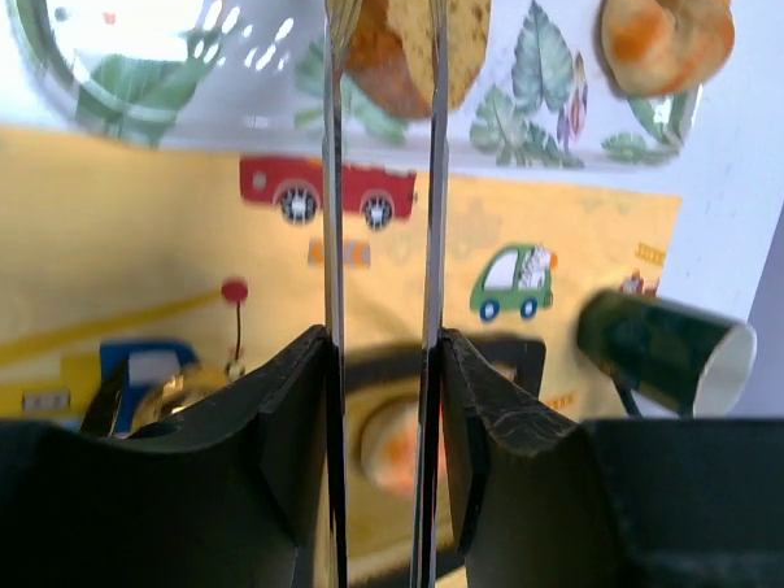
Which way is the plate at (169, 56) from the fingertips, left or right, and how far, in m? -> 0.092 m to the left to line up with the plate at (169, 56).
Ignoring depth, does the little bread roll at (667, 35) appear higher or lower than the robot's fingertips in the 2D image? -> In the 2D image, the little bread roll at (667, 35) appears higher than the robot's fingertips.
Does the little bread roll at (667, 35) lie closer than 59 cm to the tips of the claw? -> Yes.
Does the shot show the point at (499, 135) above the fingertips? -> Yes.
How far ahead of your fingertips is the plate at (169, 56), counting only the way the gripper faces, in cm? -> Roughly 12.1 cm.
